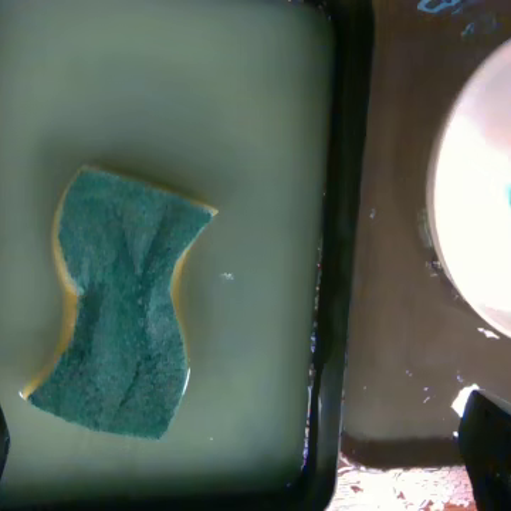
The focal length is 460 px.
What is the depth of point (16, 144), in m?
0.218
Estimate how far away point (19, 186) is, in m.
0.220
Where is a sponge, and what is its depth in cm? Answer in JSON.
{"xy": [124, 304], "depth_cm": 22.0}
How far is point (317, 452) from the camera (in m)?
0.259
